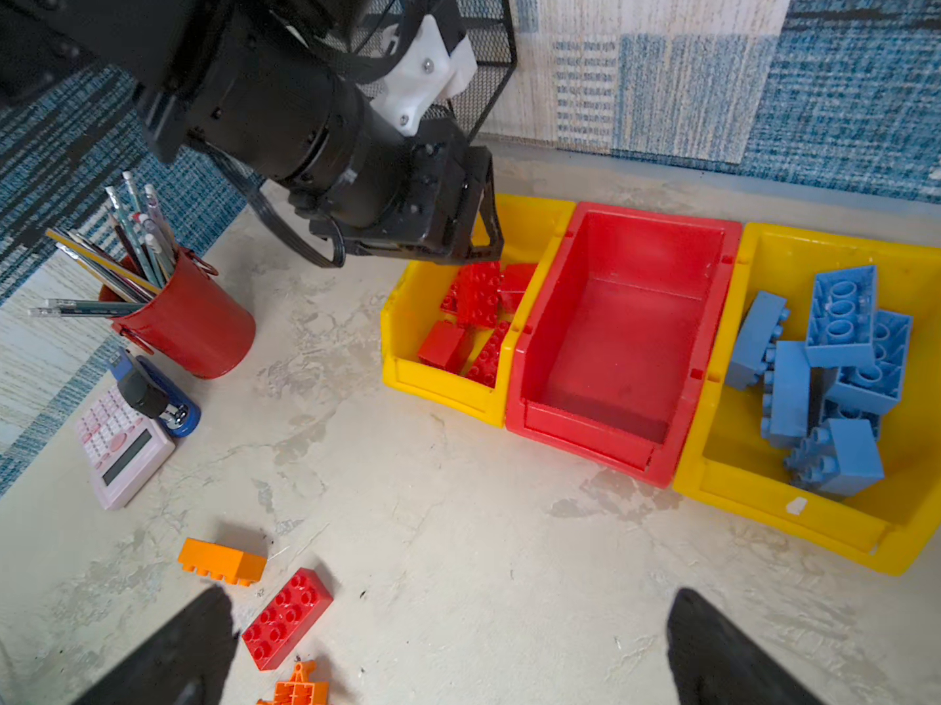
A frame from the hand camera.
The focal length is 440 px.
Report fingertip-to-yellow bin located at column 879, row 526 range.
0.285 m
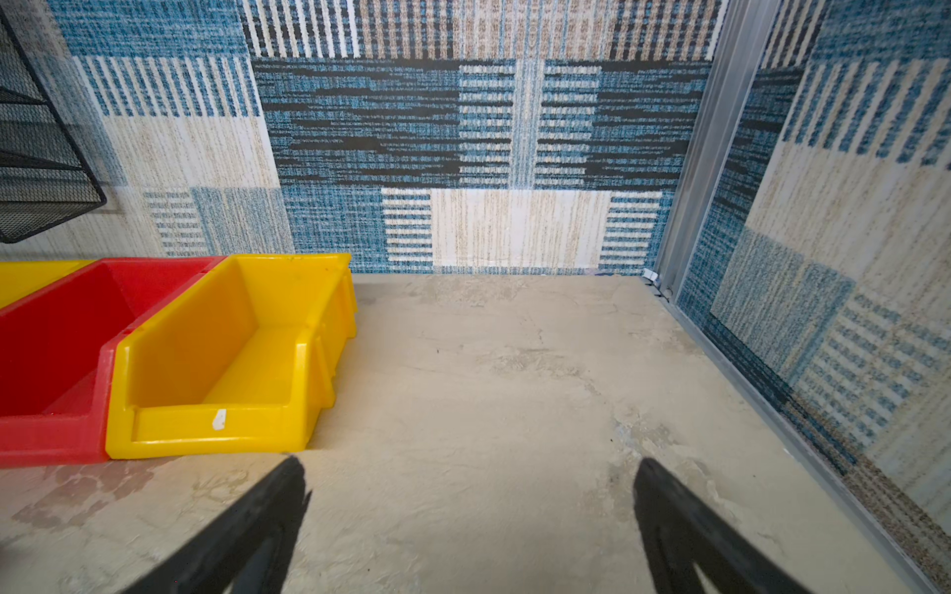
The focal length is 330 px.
Report fingertip-to-yellow bin located at column 226, row 366 range.
0.309 m
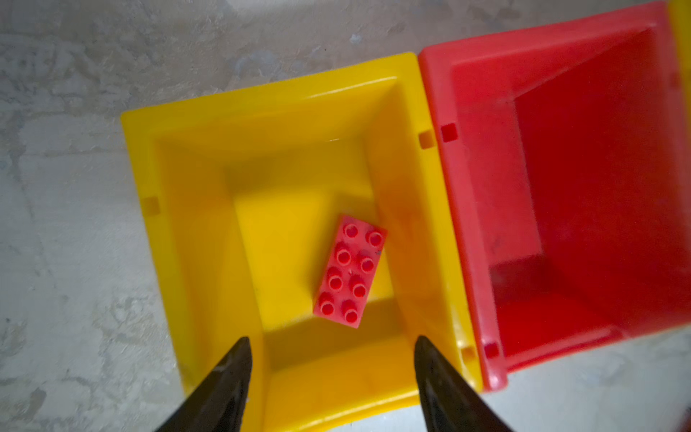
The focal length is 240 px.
Report fingertip-to-yellow bin located at column 253, row 164 range.
0.121 m
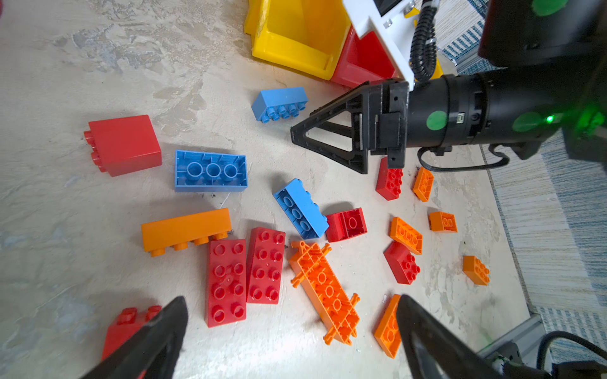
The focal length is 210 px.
Report fingertip-to-blue brick located at column 205, row 171 range.
0.143 m
